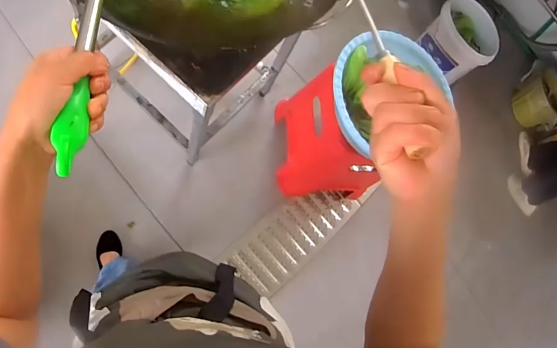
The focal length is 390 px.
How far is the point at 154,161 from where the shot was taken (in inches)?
53.12

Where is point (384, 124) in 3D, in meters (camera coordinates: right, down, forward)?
(0.080, -0.034, 0.283)

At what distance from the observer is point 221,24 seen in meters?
0.671

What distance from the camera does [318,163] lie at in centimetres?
121.4

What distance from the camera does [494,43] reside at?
1598 millimetres

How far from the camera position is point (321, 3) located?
0.730 meters

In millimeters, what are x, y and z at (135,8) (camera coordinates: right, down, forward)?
(-252, -304, 629)

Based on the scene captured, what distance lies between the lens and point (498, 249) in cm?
160.4

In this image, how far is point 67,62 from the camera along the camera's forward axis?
263 millimetres

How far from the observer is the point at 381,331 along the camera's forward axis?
36.3 cm

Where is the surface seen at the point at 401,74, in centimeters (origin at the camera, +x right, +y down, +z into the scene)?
(9.7, -7.1, 28.1)

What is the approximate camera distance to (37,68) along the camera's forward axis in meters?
0.255
